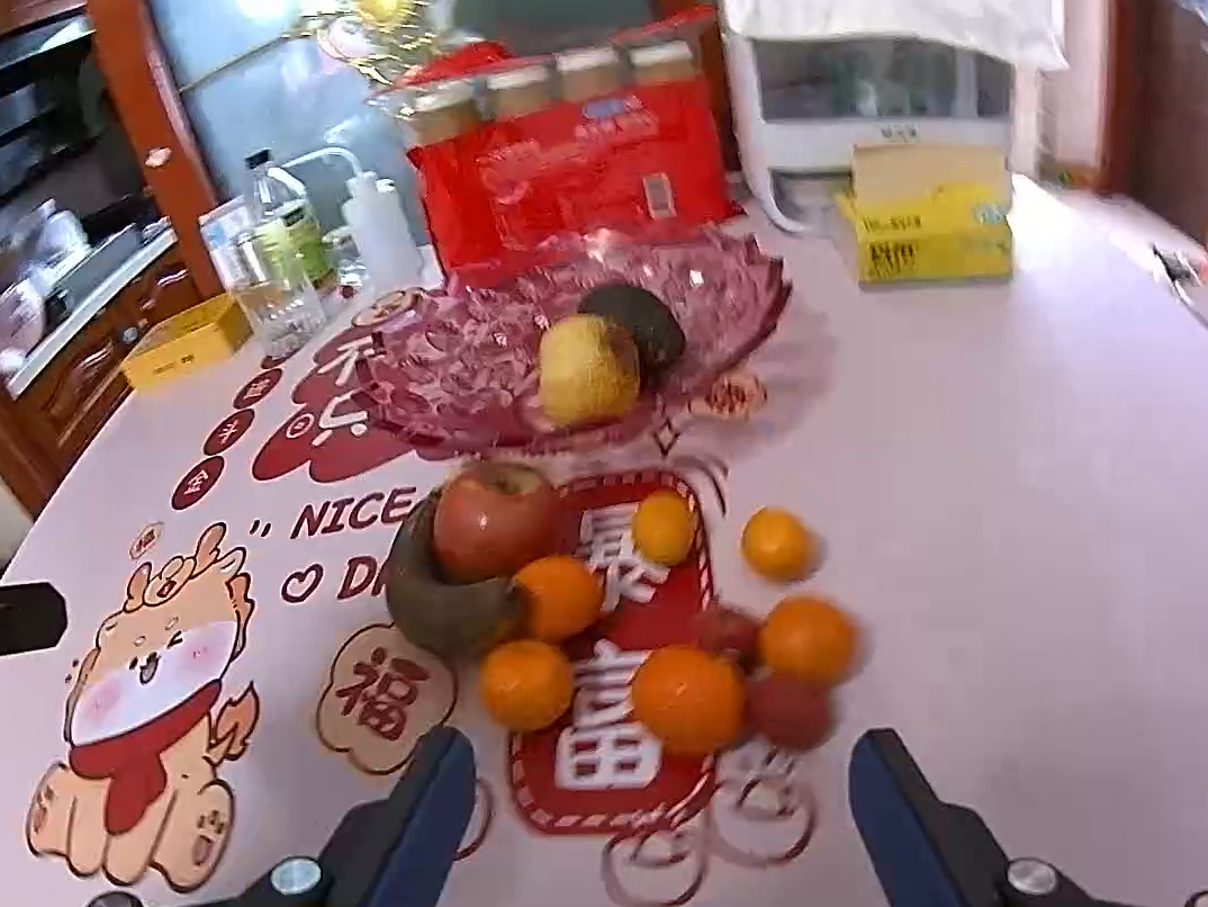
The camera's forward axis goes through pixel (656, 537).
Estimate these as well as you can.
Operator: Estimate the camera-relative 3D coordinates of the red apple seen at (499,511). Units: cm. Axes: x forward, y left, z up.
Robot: (31.3, 7.5, 2.1)
